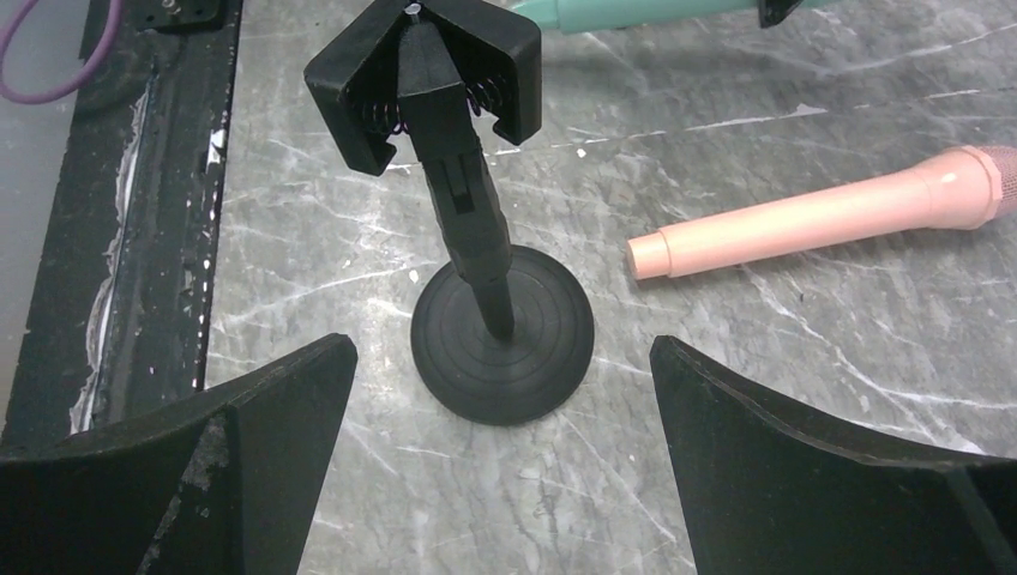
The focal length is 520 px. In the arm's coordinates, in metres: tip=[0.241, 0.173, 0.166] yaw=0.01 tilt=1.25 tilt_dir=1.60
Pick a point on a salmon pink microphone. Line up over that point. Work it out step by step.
Salmon pink microphone: at (948, 194)
Where the gripper would land: (523, 419)
Error right in the image ≈ 0.244 m
Error up in the image ≈ 0.120 m
Image right, in the arm's axes = (cos(yaw), sin(yaw)) = (cos(0.01), sin(0.01)) = (1.000, 0.010)
Image up, in the arm's axes = (-sin(yaw), cos(yaw)) = (-0.010, 1.000)
Move = error right * image right + error up * image up = 0.244 * (1.000, 0.010) + 0.120 * (-0.010, 1.000) = (0.243, 0.122) m
Target = tip + move = (0.241, 0.173) + (0.243, 0.122) = (0.484, 0.295) m
Distance to move = sqrt(0.243^2 + 0.122^2) = 0.272 m
Lined up to begin with (within 0.02 m)? 0.272 >= 0.02, so no
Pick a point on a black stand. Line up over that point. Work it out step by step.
Black stand: at (450, 62)
Where the gripper would land: (523, 419)
Error right in the image ≈ -0.006 m
Error up in the image ≈ 0.048 m
Image right, in the arm's axes = (cos(yaw), sin(yaw)) = (cos(0.01), sin(0.01)) = (1.000, 0.010)
Image up, in the arm's axes = (-sin(yaw), cos(yaw)) = (-0.010, 1.000)
Move = error right * image right + error up * image up = -0.006 * (1.000, 0.010) + 0.048 * (-0.010, 1.000) = (-0.006, 0.048) m
Target = tip + move = (0.241, 0.173) + (-0.006, 0.048) = (0.235, 0.221) m
Distance to move = sqrt((-0.006)^2 + 0.048^2) = 0.048 m
Lined up to begin with (within 0.02 m)? 0.048 >= 0.02, so no
